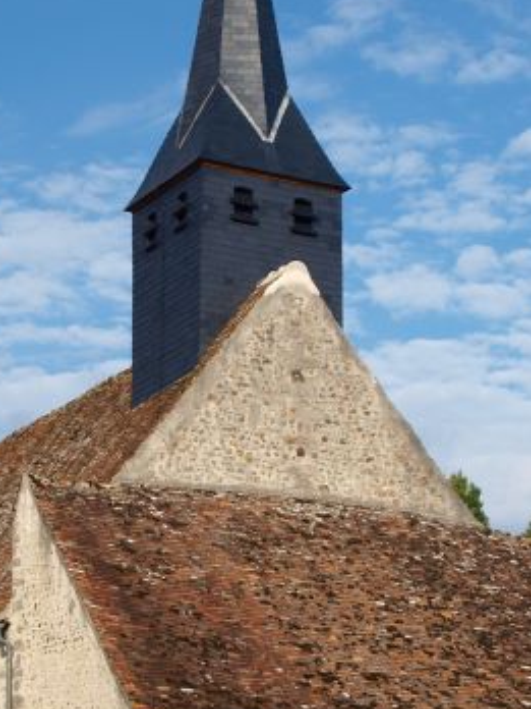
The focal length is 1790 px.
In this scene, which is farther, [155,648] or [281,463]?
[281,463]

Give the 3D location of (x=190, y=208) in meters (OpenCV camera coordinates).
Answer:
(-1.12, -2.17, 26.75)

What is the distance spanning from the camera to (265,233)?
1054 inches

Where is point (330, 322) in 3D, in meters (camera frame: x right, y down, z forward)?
(0.94, -0.46, 25.93)

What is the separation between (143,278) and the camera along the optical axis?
92.1ft

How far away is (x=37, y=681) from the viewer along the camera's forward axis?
69.1ft

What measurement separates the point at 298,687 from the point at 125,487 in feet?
13.3

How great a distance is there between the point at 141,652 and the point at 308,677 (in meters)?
2.04

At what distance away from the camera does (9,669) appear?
857 inches

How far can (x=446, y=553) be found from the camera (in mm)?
24297

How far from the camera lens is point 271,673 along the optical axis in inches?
795

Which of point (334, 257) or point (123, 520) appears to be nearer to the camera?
point (123, 520)

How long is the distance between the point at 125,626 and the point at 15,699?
2451mm

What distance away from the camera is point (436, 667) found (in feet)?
70.8

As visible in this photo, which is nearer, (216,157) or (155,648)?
(155,648)

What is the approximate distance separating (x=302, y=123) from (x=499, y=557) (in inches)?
301

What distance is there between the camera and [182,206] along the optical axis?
27.0 m

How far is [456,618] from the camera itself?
74.5ft

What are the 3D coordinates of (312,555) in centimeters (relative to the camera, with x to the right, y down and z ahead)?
(60, 255, 2288)

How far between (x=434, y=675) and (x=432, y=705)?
63 cm

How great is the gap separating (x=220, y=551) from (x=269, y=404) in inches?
127
